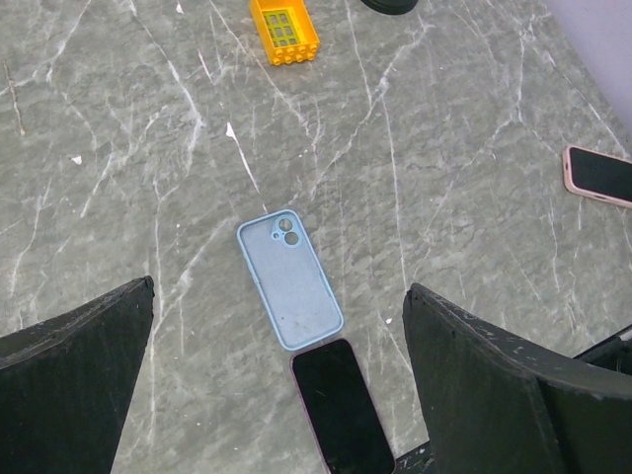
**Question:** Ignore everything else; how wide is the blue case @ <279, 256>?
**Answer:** About 7.7 centimeters

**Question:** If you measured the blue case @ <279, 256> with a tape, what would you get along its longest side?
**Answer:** About 15.3 centimeters

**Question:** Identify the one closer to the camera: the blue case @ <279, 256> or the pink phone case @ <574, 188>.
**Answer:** The blue case

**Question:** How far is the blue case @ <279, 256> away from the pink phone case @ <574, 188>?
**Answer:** About 43.9 centimeters

